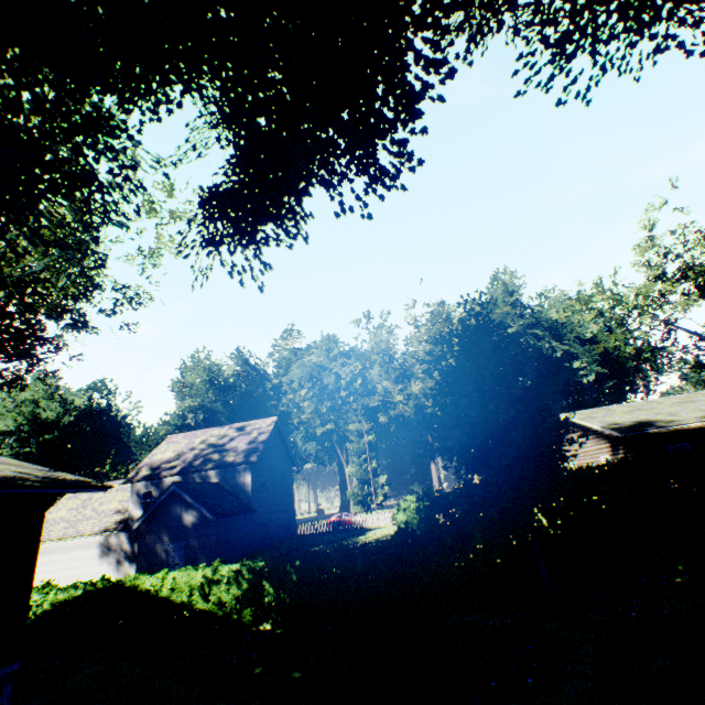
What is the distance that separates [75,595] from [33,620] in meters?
1.49

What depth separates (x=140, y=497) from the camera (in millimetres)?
28094

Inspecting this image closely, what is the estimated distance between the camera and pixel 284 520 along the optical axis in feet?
105

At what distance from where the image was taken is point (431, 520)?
11.4 m

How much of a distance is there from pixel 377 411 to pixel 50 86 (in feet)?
239

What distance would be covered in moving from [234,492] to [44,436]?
58.1 metres

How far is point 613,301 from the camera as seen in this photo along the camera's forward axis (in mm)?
37781

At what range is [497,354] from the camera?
10.9 metres

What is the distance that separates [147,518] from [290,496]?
14.5 metres

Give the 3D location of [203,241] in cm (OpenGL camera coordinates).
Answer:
(-375, 278, -887)

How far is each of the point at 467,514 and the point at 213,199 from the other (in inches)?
476

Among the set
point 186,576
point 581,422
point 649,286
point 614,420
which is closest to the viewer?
point 186,576

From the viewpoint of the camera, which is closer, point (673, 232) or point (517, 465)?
point (517, 465)

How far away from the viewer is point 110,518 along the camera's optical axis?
1134 inches

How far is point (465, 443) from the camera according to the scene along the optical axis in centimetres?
1132

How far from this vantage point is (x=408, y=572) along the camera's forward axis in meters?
7.04

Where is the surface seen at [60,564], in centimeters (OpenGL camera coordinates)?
(-2266, -1643, -2731)

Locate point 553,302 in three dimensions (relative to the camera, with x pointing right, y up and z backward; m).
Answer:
(36.82, 9.18, -64.56)

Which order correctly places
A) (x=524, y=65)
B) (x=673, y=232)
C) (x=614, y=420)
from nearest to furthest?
(x=524, y=65) < (x=614, y=420) < (x=673, y=232)

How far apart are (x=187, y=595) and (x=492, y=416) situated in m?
11.7

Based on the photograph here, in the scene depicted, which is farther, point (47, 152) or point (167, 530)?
point (167, 530)

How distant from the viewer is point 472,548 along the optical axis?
35.1 feet

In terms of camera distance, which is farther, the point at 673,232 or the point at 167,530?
the point at 673,232
